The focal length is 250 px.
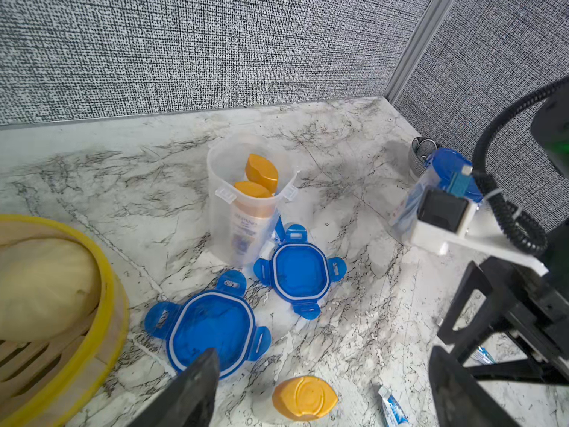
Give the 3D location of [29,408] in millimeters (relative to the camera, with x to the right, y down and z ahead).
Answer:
(-156, 113, 179)

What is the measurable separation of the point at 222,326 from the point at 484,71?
0.752m

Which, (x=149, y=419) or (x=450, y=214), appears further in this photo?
(x=450, y=214)

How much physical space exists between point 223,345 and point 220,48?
0.433 meters

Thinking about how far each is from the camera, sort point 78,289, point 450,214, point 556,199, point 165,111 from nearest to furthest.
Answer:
point 450,214 < point 78,289 < point 165,111 < point 556,199

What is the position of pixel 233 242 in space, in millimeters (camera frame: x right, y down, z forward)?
(-50, 28, 268)

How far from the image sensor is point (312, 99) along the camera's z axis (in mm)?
621

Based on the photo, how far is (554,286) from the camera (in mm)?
136

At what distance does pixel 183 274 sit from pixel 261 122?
0.306 metres

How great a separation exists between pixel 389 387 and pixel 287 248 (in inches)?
7.90

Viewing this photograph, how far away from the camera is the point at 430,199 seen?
0.562ft

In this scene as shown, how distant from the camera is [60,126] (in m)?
0.378

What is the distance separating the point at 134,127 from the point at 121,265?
210 mm

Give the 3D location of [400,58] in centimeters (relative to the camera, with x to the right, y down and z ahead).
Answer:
(33.4, -41.5, 68.3)

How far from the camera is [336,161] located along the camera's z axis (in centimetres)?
48.9

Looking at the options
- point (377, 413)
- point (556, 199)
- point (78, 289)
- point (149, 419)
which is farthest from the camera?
point (556, 199)

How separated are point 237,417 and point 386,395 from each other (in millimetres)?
158

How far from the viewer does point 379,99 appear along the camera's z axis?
0.695 m

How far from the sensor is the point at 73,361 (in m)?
0.190

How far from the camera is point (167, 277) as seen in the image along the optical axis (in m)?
0.299

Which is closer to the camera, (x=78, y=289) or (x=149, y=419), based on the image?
(x=149, y=419)

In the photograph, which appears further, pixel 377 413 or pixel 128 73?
pixel 128 73

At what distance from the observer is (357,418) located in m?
0.259
